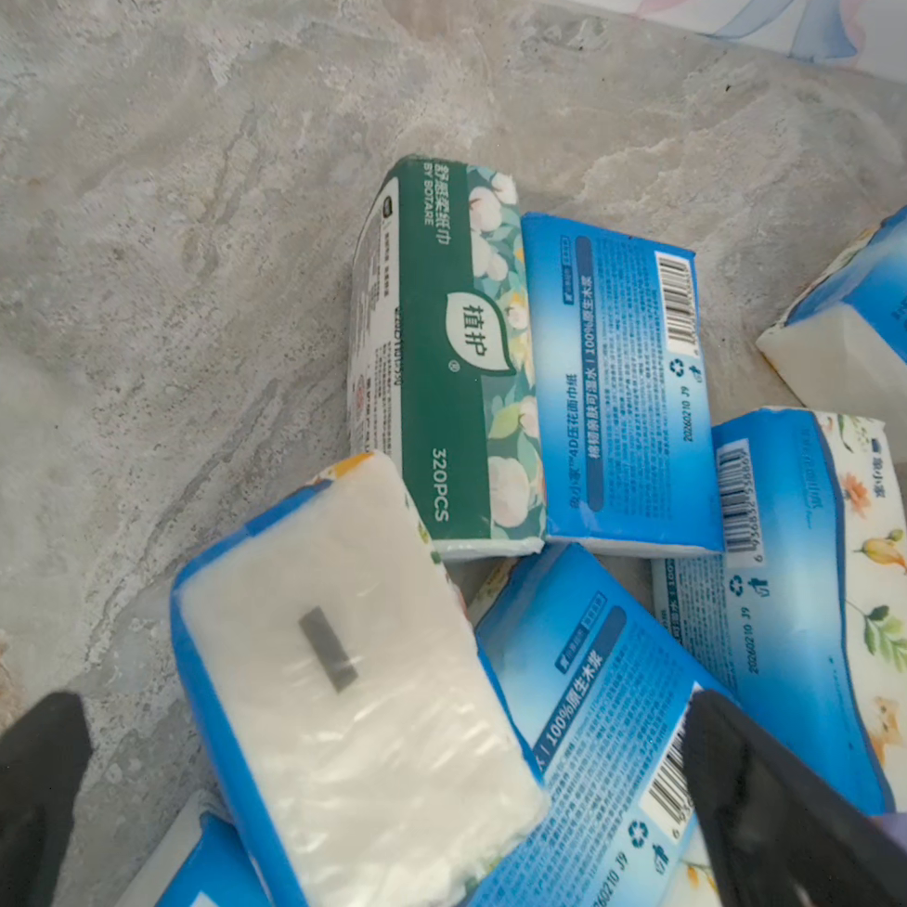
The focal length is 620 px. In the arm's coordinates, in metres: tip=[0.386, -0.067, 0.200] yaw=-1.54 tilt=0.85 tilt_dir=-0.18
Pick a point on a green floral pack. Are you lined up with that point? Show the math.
Green floral pack: at (458, 353)
Going straight down, the gripper lands at: (335, 681)
Gap right in the picture ≈ 0.047 m
Gap up in the picture ≈ 0.094 m
Picture right, in the arm's axes = (cos(yaw), sin(yaw)) = (cos(-1.54), sin(-1.54)) = (0.031, -1.000)
Picture up, in the arm's axes = (-sin(yaw), cos(yaw)) = (1.000, 0.031)
Move = gap right * picture right + gap up * picture up = 0.047 * (0.031, -1.000) + 0.094 * (1.000, 0.031) = (0.095, -0.044) m
New position = tip + move = (0.386, -0.067) + (0.095, -0.044) = (0.481, -0.111) m
Distance to move = sqrt(0.095^2 + (-0.044)^2) = 0.105 m
Lined up (within 0.02 m)? 0.105 >= 0.02, so no
